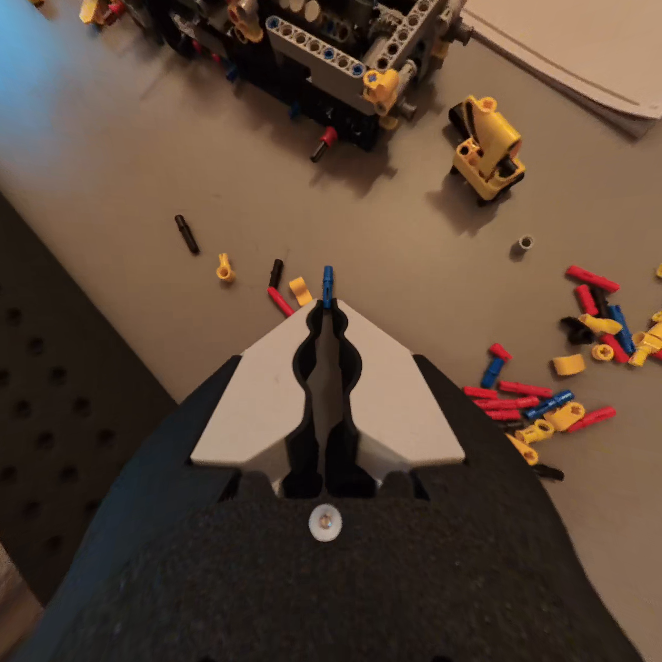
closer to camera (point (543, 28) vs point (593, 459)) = point (593, 459)
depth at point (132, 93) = 182 mm
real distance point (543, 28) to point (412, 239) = 145 mm
